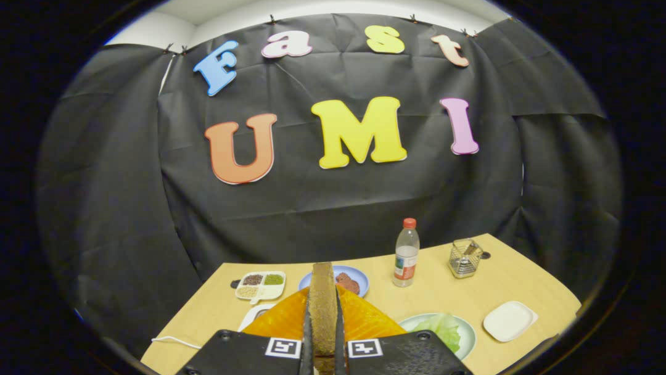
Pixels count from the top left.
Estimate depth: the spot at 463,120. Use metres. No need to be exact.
0.72
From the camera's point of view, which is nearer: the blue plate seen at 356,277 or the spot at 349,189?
blue plate seen at 356,277
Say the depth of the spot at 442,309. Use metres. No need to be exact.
0.34
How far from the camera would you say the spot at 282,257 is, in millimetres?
788
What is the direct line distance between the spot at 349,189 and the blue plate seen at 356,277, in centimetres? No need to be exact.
39
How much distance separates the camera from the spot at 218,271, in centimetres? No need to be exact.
62
